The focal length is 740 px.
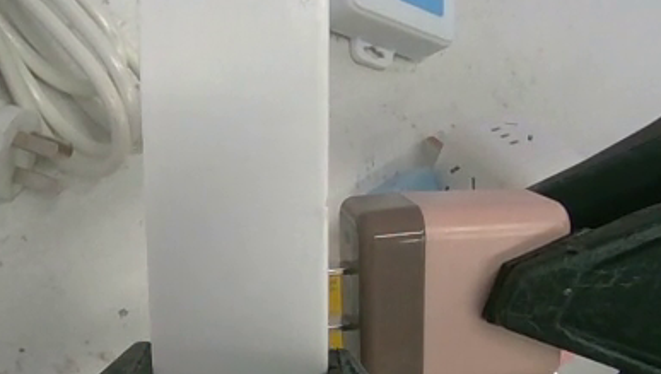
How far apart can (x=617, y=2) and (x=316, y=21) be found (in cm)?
54.1

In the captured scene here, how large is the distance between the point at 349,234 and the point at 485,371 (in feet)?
0.134

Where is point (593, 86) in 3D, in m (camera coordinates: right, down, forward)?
(0.189, -0.071, 0.564)

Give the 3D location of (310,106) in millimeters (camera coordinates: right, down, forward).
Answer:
(-4, -12, 121)

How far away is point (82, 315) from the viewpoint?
0.295 meters

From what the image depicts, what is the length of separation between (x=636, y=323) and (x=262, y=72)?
9.0cm

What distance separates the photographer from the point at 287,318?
123mm

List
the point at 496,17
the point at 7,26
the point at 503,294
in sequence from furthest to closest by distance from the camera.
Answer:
the point at 496,17 > the point at 7,26 > the point at 503,294

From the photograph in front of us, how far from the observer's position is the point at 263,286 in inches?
4.80

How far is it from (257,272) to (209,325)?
0.012 meters

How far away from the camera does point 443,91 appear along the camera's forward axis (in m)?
0.458

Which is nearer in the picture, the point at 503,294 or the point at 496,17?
the point at 503,294

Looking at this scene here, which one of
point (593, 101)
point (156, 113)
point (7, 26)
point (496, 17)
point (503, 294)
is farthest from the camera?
point (593, 101)

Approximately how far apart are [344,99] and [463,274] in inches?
10.38

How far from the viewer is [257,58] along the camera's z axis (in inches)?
4.67

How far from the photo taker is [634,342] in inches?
5.91

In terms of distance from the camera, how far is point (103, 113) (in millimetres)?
310

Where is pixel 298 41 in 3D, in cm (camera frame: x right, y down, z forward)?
(-0.5, -2.2, 11.9)

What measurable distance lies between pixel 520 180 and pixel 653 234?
23.5 centimetres

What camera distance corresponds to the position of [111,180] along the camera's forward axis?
315 mm

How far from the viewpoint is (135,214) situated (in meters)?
0.318

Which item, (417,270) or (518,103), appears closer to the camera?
(417,270)
